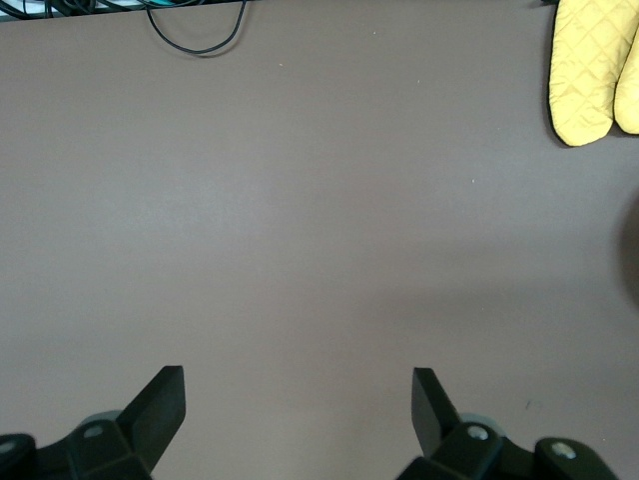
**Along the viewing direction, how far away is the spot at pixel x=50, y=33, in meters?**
roughly 0.613 meters

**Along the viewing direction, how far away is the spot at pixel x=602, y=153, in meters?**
roughly 0.613 meters

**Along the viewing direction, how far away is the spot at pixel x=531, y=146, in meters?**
roughly 0.614 meters

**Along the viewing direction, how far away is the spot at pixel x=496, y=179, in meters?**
roughly 0.617 meters

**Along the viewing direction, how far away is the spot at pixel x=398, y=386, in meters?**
roughly 0.634 meters

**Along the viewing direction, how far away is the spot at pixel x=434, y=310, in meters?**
roughly 0.628 meters

